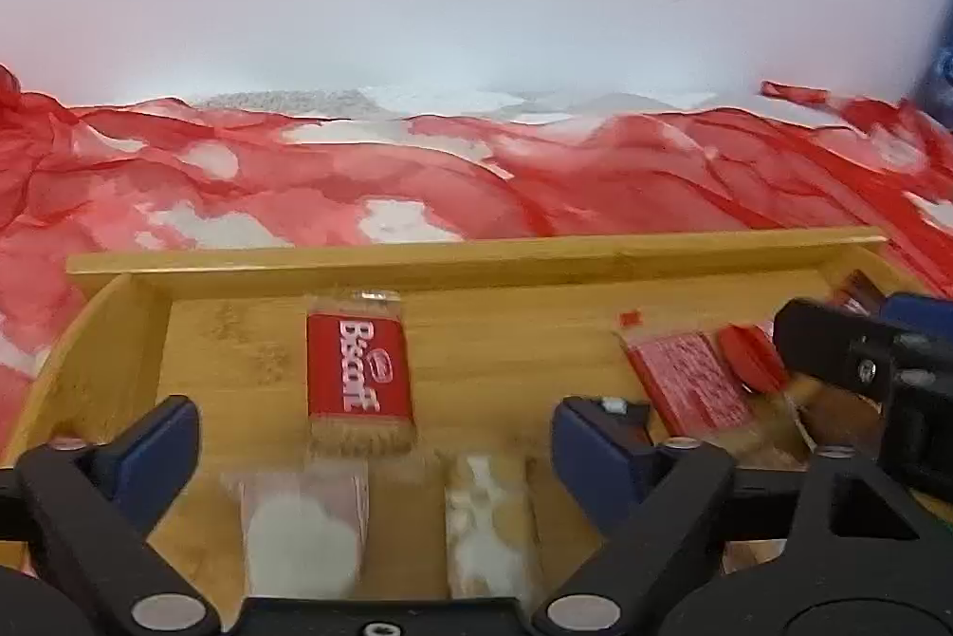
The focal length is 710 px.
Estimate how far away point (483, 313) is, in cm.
27.3
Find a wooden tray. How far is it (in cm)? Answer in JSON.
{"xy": [508, 325], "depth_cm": 26.8}
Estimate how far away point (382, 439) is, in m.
0.22
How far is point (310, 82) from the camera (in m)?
0.48
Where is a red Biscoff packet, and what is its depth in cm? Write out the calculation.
Position in the image: (356, 338)
Edges: (307, 381), (408, 370)
Size in pixels = √((408 - 307)² + (381 - 370)²) = 102 px
Physical size ≈ 3.5 cm
Depth = focal length · physical size / size in pixels = 710 · 3.5 / 102 = 24.4 cm
